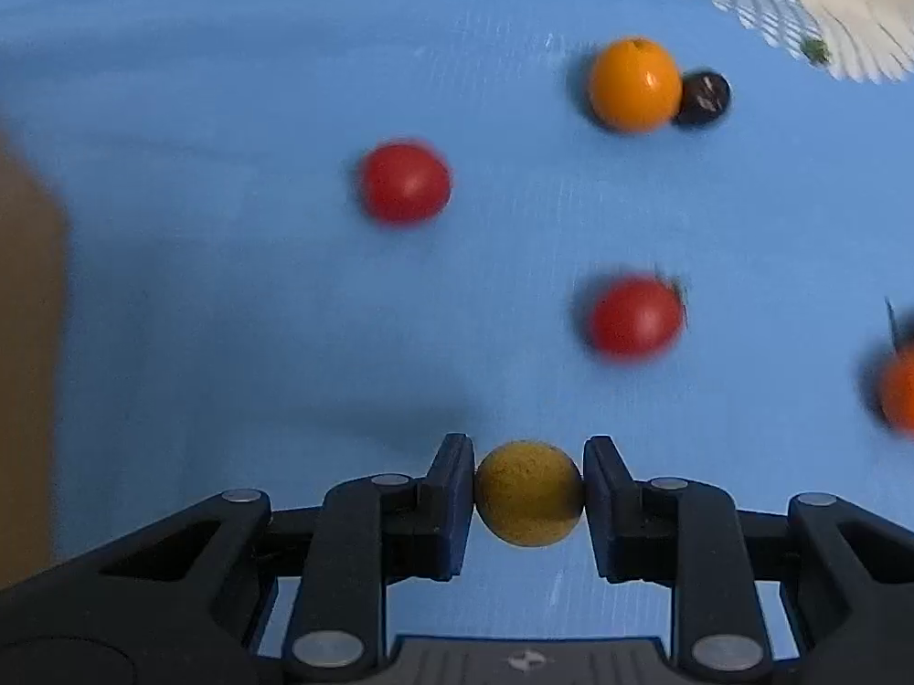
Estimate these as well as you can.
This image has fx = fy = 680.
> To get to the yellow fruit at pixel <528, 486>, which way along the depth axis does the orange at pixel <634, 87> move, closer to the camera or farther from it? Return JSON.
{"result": "closer"}
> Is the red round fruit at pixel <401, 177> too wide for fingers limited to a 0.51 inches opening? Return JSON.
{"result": true}
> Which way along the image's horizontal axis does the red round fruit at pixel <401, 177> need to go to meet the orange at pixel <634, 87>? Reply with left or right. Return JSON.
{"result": "right"}
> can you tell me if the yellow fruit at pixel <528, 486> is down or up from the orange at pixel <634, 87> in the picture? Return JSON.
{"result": "down"}
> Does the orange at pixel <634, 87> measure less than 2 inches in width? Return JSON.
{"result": true}
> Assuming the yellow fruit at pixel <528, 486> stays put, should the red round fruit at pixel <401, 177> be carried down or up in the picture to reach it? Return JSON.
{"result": "down"}
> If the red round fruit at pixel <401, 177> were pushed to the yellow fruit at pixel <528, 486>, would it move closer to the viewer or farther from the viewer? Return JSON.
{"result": "closer"}
